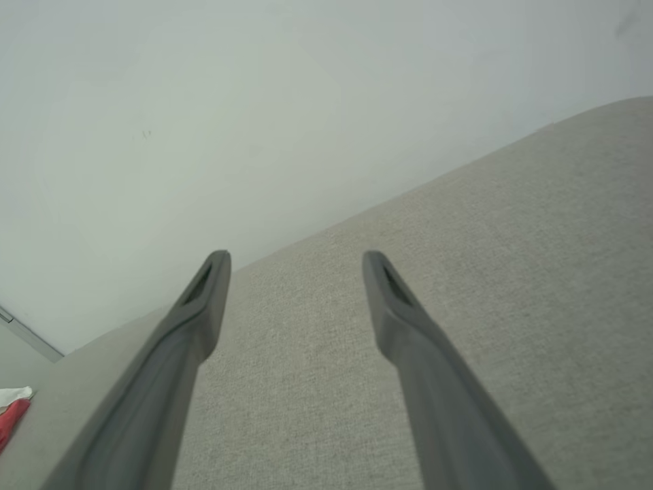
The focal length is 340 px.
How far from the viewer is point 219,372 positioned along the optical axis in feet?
1.05

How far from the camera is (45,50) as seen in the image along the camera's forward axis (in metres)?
0.49

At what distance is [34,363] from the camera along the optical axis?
0.79 meters

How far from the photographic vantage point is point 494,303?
249 mm

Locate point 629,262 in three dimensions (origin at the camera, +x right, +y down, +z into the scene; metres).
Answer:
(0.199, 0.011, 0.232)

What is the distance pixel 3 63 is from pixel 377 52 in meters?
0.64

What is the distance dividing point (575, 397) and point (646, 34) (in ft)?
2.06

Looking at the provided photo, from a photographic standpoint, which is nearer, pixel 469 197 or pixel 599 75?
pixel 469 197

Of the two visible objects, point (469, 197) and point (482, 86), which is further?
point (482, 86)

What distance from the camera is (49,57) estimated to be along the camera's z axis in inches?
19.63

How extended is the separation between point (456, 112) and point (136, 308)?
0.80 m

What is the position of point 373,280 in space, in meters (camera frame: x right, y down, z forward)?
(0.013, 0.010, 0.097)

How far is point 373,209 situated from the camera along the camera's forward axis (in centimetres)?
46.4

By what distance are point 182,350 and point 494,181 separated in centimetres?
38.4

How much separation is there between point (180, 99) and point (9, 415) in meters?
0.58

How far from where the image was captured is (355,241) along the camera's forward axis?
1.327 feet

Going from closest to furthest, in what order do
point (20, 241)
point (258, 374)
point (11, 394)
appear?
point (258, 374) → point (11, 394) → point (20, 241)

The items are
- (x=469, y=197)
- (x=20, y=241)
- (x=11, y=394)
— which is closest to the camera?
(x=469, y=197)

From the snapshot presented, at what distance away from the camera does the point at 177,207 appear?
63.9cm

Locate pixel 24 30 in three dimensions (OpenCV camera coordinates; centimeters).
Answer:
(-50.0, -35.9, 47.6)

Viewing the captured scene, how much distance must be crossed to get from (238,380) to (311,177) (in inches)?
15.95

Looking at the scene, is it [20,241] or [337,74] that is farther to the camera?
[20,241]

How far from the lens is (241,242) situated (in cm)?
68.0
